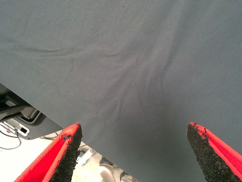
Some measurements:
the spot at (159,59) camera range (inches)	8
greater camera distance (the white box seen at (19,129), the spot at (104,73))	white box seen at (19,129)
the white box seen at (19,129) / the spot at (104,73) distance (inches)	38
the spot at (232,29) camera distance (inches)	7
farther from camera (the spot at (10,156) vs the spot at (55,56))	spot at (10,156)
